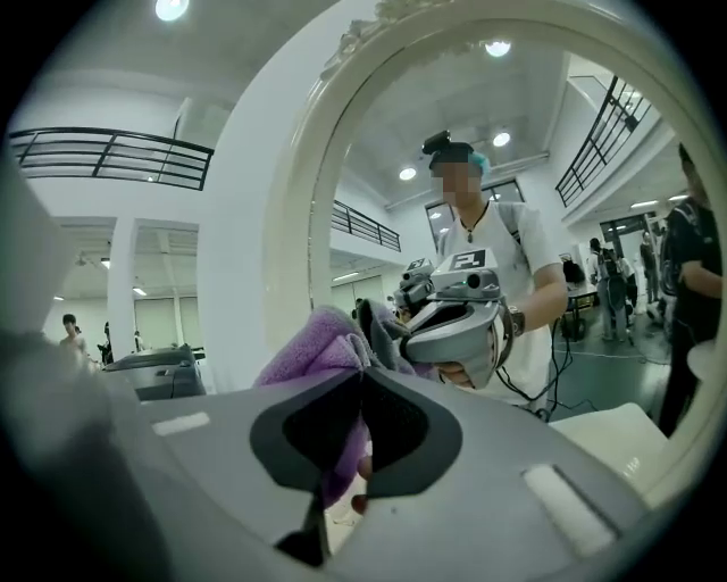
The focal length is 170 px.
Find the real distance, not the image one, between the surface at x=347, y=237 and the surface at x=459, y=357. 3993 mm.
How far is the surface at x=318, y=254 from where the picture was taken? 186 mm.
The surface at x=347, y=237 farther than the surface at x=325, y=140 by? 3766 mm.
